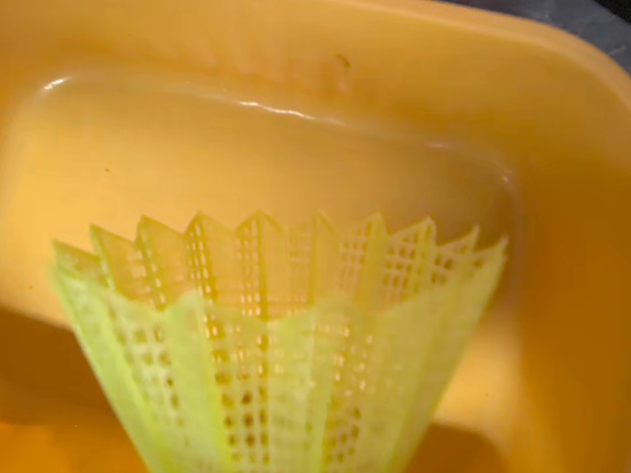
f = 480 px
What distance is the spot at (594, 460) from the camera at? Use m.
0.137 m.
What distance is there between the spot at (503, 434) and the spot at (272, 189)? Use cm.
12.4 cm.
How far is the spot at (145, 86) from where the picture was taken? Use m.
0.200 m.
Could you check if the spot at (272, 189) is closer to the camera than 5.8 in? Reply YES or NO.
NO.
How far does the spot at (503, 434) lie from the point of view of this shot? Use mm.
185 mm.
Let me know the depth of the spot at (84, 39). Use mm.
181 mm.
